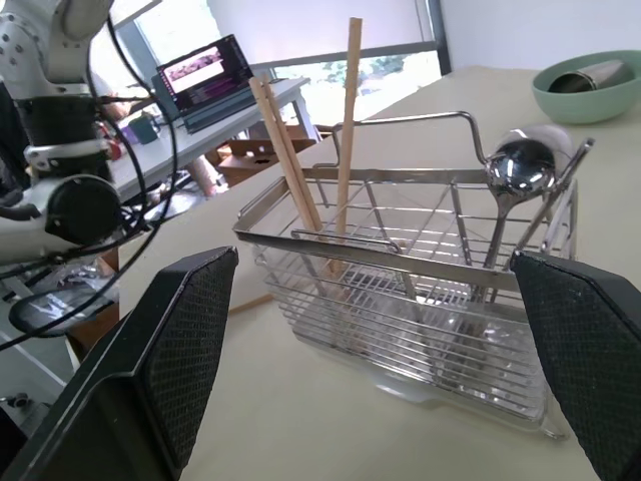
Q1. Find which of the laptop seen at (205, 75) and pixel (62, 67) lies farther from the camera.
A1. the laptop seen at (205, 75)

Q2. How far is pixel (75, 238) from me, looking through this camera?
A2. ~13.4 in

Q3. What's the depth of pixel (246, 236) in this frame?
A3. ~10.0 in

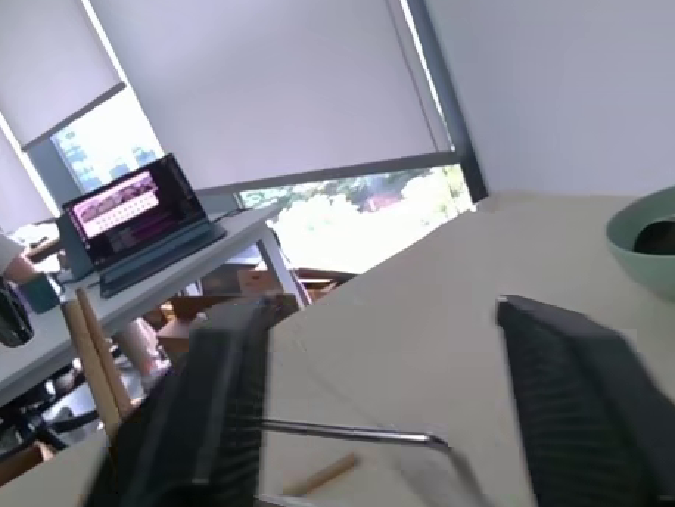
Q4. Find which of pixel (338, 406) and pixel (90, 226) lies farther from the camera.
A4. pixel (90, 226)

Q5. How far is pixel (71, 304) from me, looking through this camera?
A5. ~7.8 in

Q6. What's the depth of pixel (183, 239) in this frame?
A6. ~51.3 in

